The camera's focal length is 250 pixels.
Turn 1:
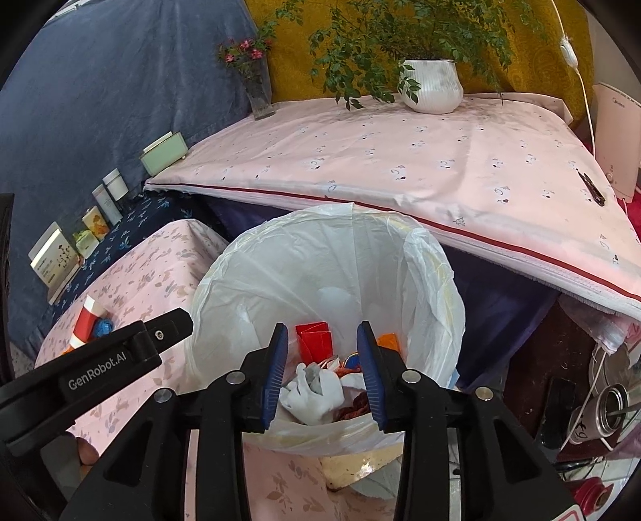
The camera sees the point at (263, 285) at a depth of 321 mm.
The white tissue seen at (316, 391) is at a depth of 285 mm.
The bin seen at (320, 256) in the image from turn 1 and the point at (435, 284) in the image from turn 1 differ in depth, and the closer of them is the point at (435, 284) in the image from turn 1.
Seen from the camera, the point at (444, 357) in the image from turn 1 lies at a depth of 134 mm.
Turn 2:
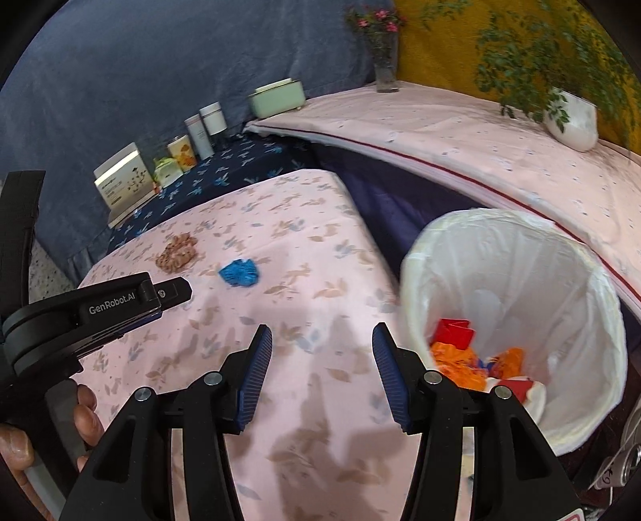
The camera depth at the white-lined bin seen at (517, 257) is 244 mm.
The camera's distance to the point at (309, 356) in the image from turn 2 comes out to 188 mm.
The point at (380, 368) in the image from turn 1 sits 87 mm from the camera.
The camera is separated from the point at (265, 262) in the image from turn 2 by 276 mm.
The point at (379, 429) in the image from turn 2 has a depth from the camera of 137 mm.
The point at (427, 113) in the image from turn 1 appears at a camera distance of 457 mm.
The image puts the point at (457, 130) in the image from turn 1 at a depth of 349 mm.
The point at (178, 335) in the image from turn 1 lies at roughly 122 mm from the camera.
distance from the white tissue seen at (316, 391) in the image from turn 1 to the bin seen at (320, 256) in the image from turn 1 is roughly 175 mm
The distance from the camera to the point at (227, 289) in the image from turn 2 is 261 mm.
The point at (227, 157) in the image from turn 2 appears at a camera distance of 763 mm.
